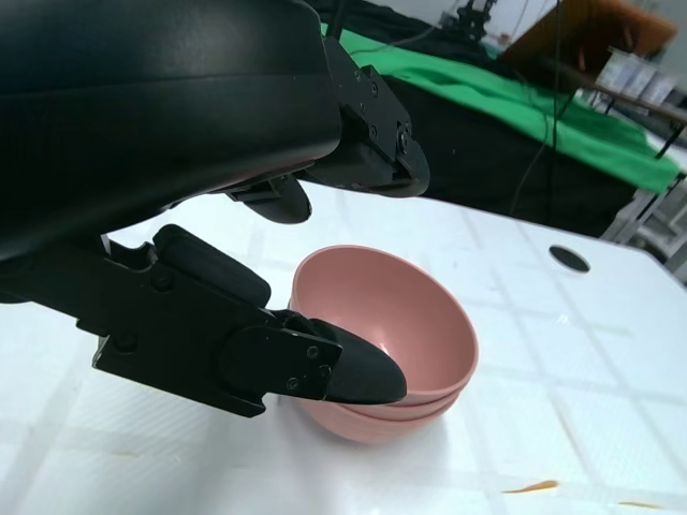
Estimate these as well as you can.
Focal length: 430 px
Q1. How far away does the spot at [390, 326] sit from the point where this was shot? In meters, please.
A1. Roughly 0.336 meters

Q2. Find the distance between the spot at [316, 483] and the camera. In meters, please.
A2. Roughly 0.241 meters

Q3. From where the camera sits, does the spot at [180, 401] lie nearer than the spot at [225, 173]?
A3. No

